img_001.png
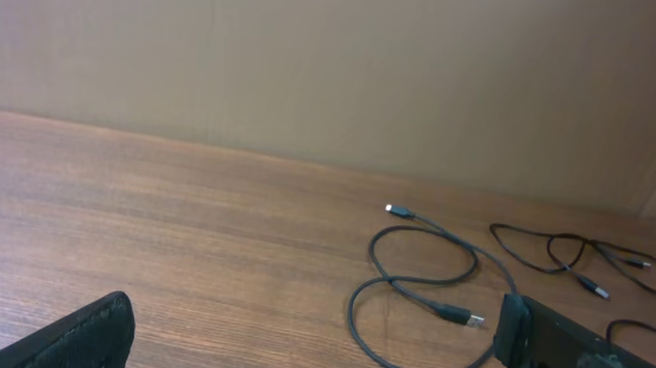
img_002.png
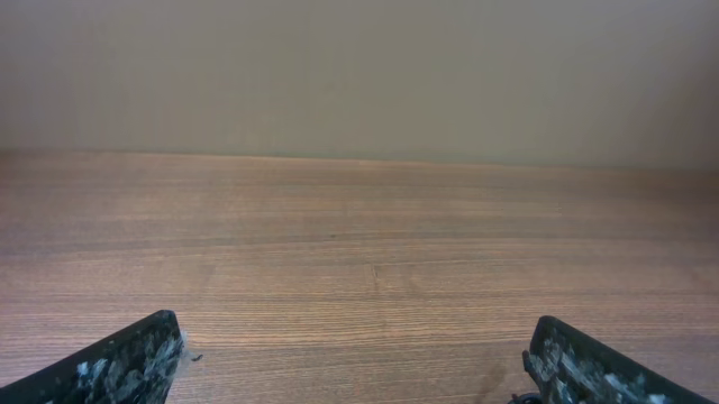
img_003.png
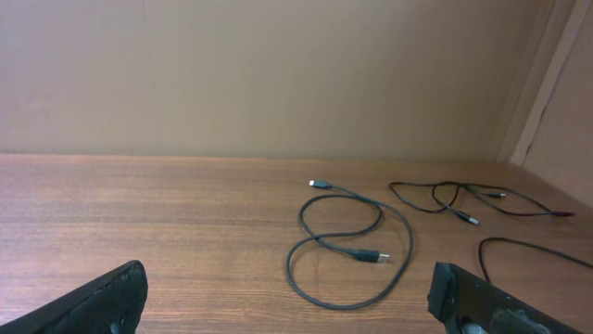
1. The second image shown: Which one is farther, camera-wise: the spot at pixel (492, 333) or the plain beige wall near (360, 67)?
The plain beige wall near (360, 67)
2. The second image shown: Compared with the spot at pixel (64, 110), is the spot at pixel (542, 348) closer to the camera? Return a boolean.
True
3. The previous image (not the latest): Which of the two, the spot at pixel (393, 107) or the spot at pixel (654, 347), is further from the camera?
The spot at pixel (393, 107)
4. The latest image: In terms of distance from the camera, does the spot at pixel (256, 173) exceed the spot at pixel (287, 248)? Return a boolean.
True
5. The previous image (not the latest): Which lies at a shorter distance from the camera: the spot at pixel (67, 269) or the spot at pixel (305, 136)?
The spot at pixel (67, 269)
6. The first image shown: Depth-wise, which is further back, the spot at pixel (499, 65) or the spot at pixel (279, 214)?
The spot at pixel (499, 65)
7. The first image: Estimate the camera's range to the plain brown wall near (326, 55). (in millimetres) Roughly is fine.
574 millimeters
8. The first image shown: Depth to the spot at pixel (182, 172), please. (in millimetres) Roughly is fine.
537 millimeters
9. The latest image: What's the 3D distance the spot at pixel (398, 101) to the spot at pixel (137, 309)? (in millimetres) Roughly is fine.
609 millimeters
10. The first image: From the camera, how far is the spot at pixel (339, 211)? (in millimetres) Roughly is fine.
508 millimeters
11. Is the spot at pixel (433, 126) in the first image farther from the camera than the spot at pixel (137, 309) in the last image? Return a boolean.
True
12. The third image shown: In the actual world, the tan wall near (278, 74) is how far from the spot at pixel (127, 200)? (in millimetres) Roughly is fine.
343 millimeters
